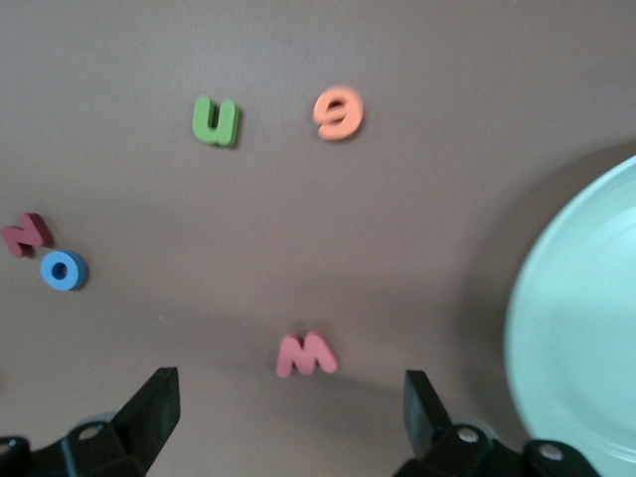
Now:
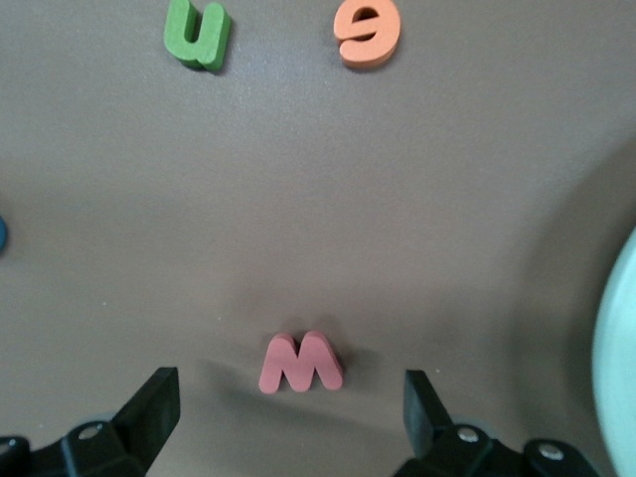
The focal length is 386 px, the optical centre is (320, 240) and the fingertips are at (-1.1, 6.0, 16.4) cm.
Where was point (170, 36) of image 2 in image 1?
[197, 125]
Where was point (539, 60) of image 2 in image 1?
[468, 127]
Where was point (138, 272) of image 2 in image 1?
[183, 294]
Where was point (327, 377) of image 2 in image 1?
[325, 363]
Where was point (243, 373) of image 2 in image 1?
[264, 363]
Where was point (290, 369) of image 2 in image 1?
[298, 359]
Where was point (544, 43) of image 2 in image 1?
[471, 115]
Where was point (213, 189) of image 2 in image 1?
[233, 230]
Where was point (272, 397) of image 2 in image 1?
[286, 380]
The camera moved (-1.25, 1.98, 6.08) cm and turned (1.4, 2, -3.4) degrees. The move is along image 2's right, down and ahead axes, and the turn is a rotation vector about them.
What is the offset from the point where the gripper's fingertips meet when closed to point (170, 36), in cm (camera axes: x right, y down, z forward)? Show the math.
Same point in image 1: (197, 125)
Lens distortion: small
Without the rotation = (197, 125) rotated by (-1.4, -2, 3.4) degrees = (190, 126)
Shift in y = 126 - 36 = 90 px
Pixels from centre = 126 - 240 = -114 px
Depth = (focal length * move down - pixels from centre * move ahead) / shift = (386 * 1.98 - (-114) * 6.08) / 90 = (764.28 - (-693.12)) / 90 = 1457.4 / 90 = 16.2 cm
Right of the camera ~ -6.4 cm
Down from the camera ~ -8.7 cm
Offset = (right, down, depth) - fingertips = (-6.4, -8.7, 16.2) - (-1.1, 6.0, 16.4) = (-5.3, -14.7, -0.2) cm
Between the fingers? no
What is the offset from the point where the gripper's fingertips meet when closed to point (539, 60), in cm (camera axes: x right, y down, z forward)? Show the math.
Same point in image 1: (468, 127)
Lens distortion: small
Without the rotation = (468, 127) rotated by (-1.4, -2, 3.4) degrees = (458, 147)
Shift in y = 147 - 60 = 87 px
Pixels from centre = 147 - 240 = -93 px
Depth = (focal length * move down - pixels from centre * move ahead) / shift = (386 * 1.98 - (-93) * 6.08) / 87 = (764.28 - (-565.44)) / 87 = 1329.72 / 87 = 15.3 cm
Right of the camera = (x - centre x) * depth / focal length = (539 - 320) * 15.3 / 386 = 8.7 cm
Down from the camera = (y - centre y) * depth / focal length = (60 - 240) * 15.3 / 386 = -7.1 cm
Offset = (right, down, depth) - fingertips = (8.7, -7.1, 15.3) - (-1.1, 6.0, 16.4) = (9.8, -13.1, -1.1) cm
Between the fingers? no
